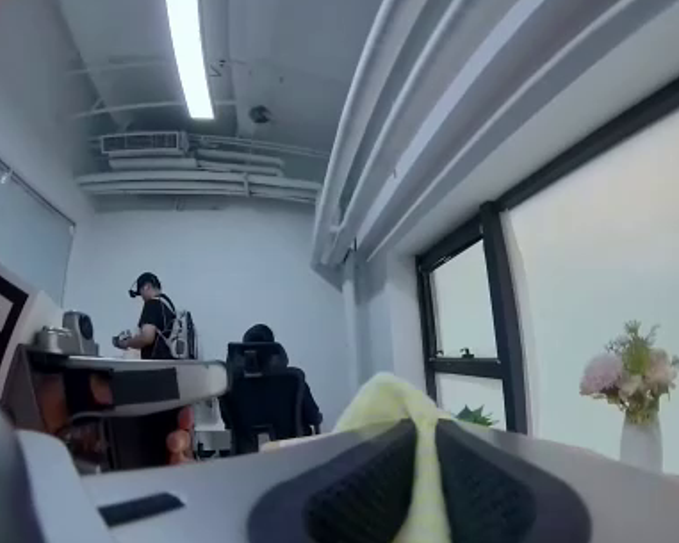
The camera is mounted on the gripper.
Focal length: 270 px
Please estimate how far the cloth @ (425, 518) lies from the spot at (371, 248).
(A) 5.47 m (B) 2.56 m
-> B
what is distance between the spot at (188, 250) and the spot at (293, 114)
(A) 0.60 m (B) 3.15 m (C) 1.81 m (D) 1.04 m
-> C
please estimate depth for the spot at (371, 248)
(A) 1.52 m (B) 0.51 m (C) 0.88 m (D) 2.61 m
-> D
